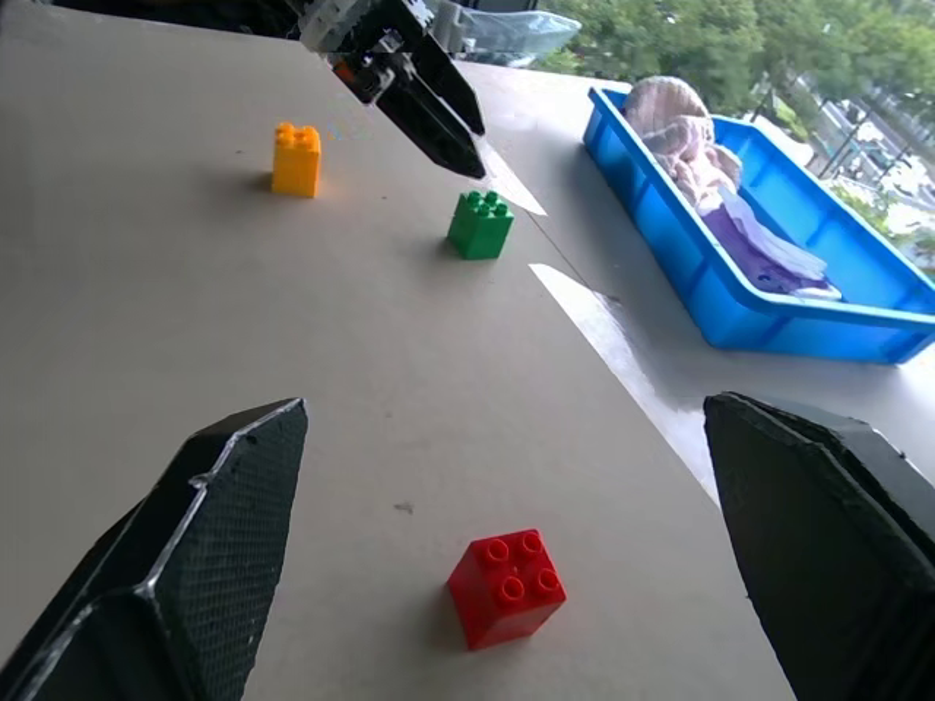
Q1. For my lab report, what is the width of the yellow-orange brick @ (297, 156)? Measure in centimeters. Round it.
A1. 3 centimeters

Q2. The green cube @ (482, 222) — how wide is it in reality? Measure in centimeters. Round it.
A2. 4 centimeters

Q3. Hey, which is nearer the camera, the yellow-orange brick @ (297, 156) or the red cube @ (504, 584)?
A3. the red cube

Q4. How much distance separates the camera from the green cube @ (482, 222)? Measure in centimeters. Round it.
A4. 39 centimeters

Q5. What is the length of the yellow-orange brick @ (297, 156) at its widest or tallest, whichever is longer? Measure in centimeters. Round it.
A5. 5 centimeters

